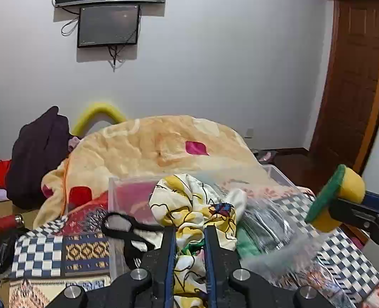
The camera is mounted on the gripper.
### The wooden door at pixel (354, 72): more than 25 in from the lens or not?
Yes.

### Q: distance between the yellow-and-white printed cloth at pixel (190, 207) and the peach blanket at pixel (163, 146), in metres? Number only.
0.657

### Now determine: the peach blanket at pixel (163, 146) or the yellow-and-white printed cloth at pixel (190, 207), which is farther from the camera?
peach blanket

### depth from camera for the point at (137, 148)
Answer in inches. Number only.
30.5

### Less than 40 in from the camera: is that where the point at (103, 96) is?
No.

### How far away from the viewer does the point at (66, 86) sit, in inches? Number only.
50.2

